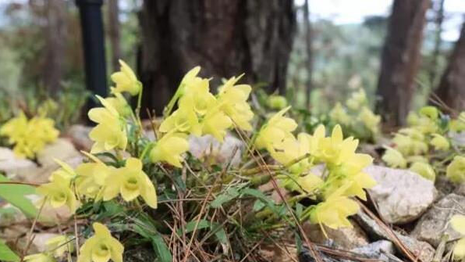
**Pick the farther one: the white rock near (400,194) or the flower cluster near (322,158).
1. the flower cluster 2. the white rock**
2.

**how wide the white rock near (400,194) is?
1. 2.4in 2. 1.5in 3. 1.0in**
1.

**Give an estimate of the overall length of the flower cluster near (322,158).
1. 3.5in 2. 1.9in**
1.

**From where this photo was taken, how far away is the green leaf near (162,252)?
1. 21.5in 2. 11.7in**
1.

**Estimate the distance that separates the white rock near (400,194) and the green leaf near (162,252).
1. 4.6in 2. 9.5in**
2.

